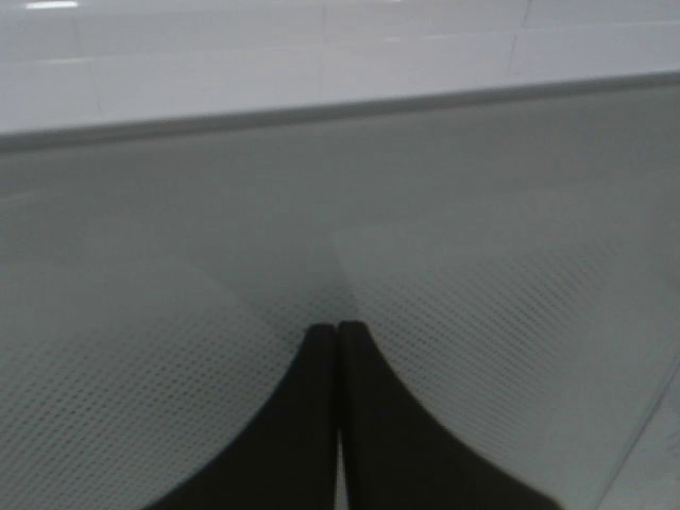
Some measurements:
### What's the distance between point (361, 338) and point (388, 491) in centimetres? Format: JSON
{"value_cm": 4.7}

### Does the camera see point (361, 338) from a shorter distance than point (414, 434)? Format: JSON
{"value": false}

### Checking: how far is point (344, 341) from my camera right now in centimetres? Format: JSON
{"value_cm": 10.5}

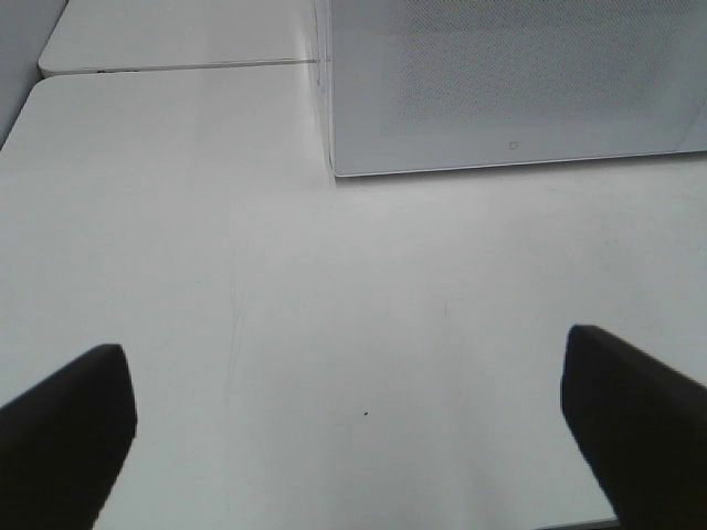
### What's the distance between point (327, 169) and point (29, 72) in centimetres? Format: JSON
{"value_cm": 41.6}

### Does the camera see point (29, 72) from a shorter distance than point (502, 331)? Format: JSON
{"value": false}

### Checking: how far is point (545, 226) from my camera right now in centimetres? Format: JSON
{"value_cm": 50.4}

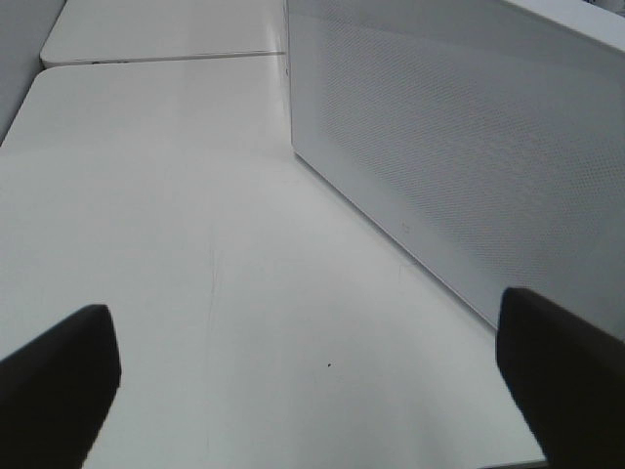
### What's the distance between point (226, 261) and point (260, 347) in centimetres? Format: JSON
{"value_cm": 9.3}

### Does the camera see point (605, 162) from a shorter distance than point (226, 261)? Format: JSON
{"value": true}

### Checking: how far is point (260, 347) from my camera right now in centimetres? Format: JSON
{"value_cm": 39.0}

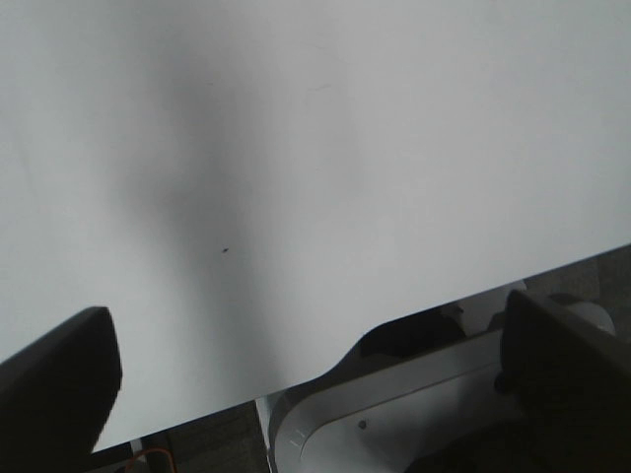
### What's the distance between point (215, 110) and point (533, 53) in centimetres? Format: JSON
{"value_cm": 23.5}

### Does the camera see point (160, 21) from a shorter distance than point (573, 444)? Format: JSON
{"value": false}

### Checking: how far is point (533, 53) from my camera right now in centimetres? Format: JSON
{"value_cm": 36.0}

